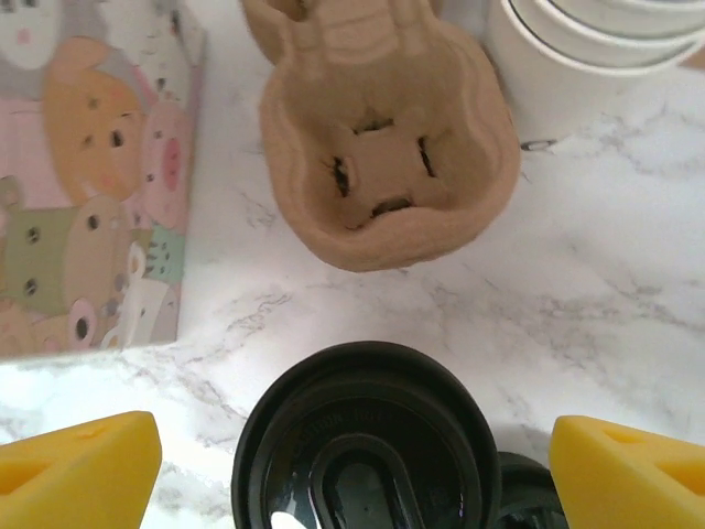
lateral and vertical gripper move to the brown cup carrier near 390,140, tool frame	1.8 cm right and 3.3 cm up.
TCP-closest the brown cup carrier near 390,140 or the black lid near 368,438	The black lid.
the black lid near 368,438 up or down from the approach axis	Down.
